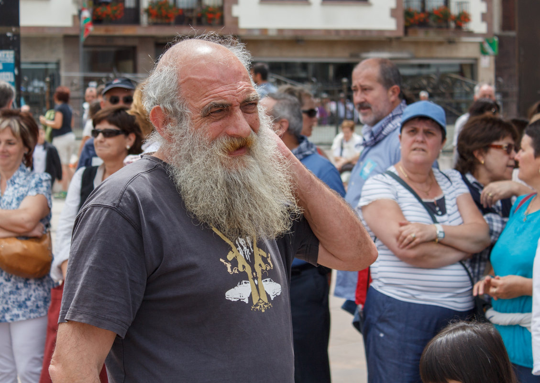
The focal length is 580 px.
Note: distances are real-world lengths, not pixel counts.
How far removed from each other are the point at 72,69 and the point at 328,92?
10231 millimetres

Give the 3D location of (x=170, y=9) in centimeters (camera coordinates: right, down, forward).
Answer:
(-364, -668, 2130)

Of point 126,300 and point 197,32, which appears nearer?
point 126,300

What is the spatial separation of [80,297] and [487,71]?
82.7ft

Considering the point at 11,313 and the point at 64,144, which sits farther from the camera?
the point at 64,144

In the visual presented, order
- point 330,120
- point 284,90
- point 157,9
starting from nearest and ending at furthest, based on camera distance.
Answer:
point 284,90 < point 330,120 < point 157,9

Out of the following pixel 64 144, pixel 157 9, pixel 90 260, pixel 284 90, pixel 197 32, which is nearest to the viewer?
pixel 90 260

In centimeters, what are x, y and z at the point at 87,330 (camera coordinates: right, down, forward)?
(-47, 36, 150)

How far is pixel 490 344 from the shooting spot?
2229 mm

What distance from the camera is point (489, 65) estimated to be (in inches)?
941

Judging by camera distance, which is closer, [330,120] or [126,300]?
[126,300]

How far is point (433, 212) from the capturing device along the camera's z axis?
3.27 metres

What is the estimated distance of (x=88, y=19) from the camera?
16.0m

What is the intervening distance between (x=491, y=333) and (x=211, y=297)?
1272 mm

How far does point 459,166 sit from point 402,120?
0.63m

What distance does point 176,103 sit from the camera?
1760 millimetres

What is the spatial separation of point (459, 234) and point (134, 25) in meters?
20.2

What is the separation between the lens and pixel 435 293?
3.15 metres

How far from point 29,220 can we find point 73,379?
2325 mm

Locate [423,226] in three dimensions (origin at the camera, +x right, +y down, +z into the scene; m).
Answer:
(0.82, 0.19, 3.11)

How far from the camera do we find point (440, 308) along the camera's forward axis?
313 cm

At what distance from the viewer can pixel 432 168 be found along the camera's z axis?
359 centimetres

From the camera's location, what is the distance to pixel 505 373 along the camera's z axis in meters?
2.19
